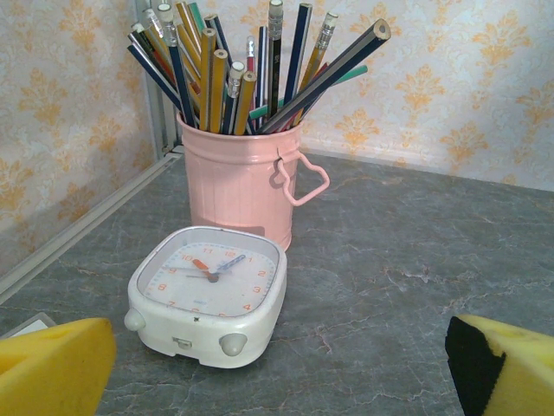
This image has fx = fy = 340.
the rounded white clock at (208, 290) lateral offset from jaws (millimeters) = 42 to the left
the rounded white clock at (208, 290) approach depth from the gripper tips (millimeters) = 97
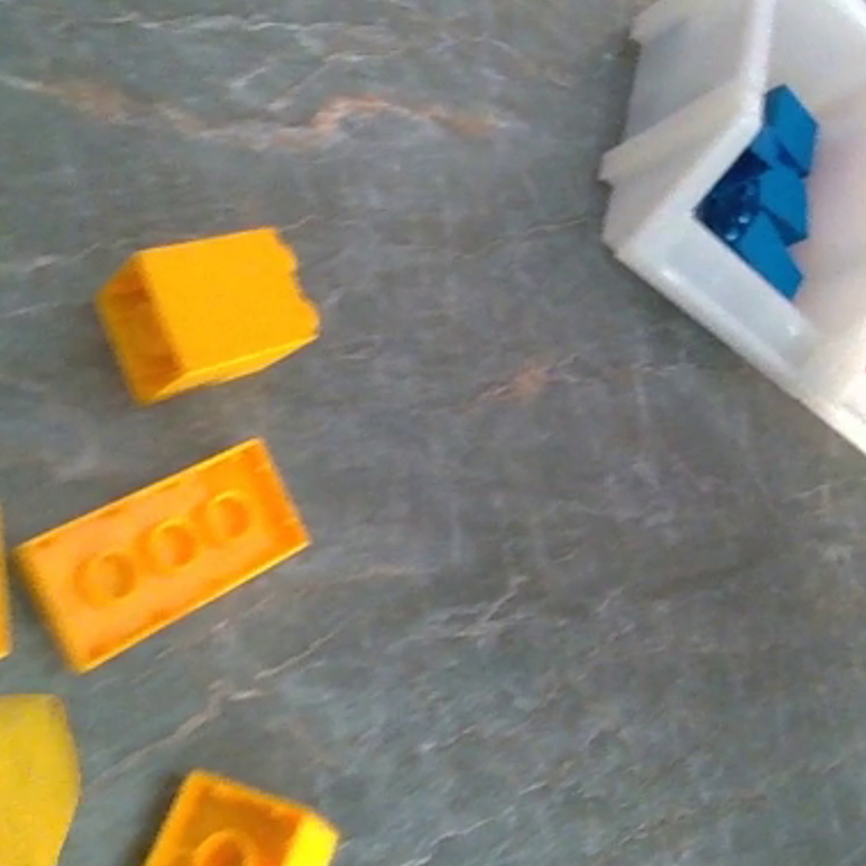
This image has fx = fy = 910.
the orange bricks lateral offset from jaws (millimeters) = 85 to the left
the orange bricks approach depth from the gripper tips (millimeters) = 111
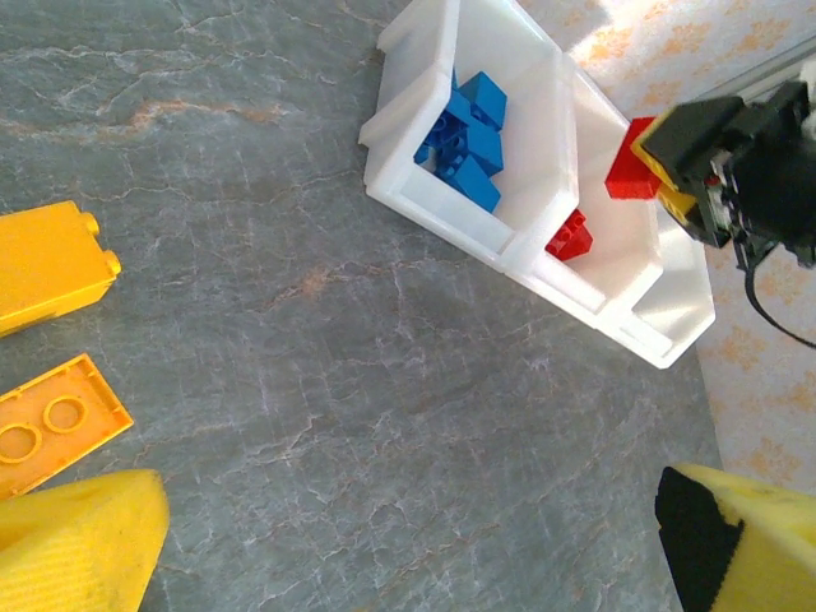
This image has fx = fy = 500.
the yellow brick lateral offset from jaws (millimeters) = 122 to the left
the yellow plate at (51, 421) approach depth from the gripper tips (millimeters) = 69
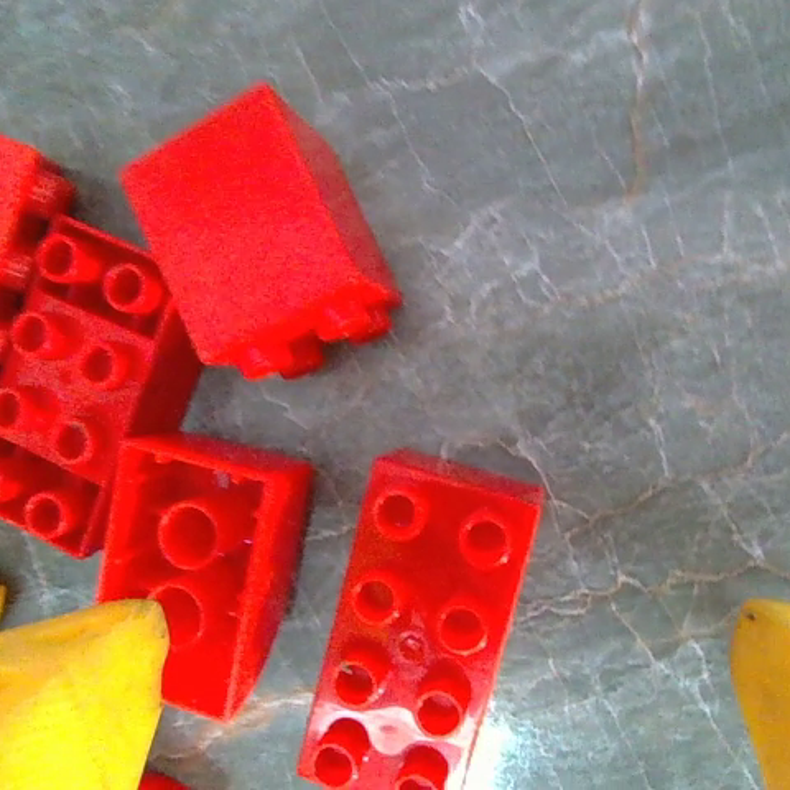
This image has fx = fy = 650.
the red legos lateral offset from jaws (millimeters) = 6 to the left
the red legos approach depth from the gripper tips (millimeters) = 17
